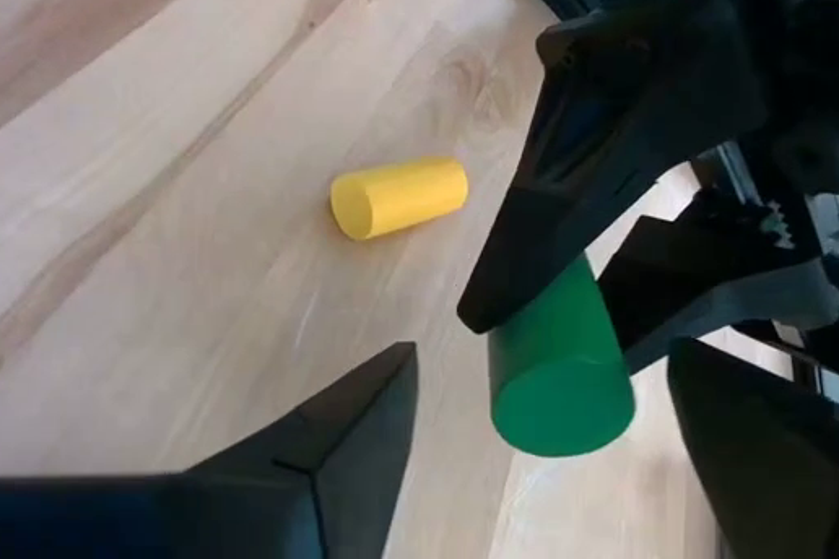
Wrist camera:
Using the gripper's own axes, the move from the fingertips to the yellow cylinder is 5 centimeters left, 1 centimeter up and 13 centimeters forward.
